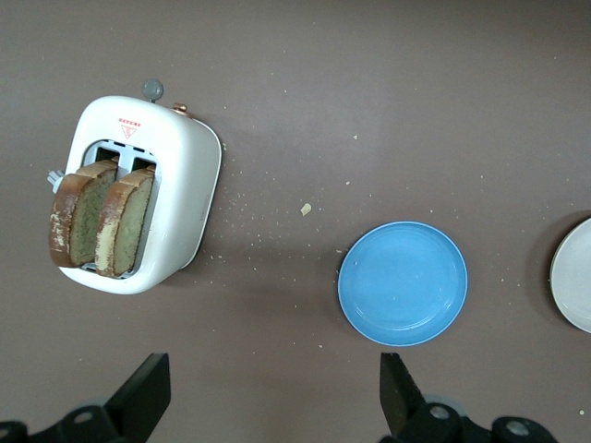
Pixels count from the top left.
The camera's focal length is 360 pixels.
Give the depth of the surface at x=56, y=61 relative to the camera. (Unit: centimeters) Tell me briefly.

The distance from the camera to the surface at x=56, y=61 is 52 cm.

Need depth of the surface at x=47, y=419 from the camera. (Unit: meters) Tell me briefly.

Relative to the camera, the surface at x=47, y=419 sits at a depth of 0.60 m.

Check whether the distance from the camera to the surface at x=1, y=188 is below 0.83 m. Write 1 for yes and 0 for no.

1

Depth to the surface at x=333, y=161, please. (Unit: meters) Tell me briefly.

Looking through the camera, the surface at x=333, y=161 is about 0.54 m away.

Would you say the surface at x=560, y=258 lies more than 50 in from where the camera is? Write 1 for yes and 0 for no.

0

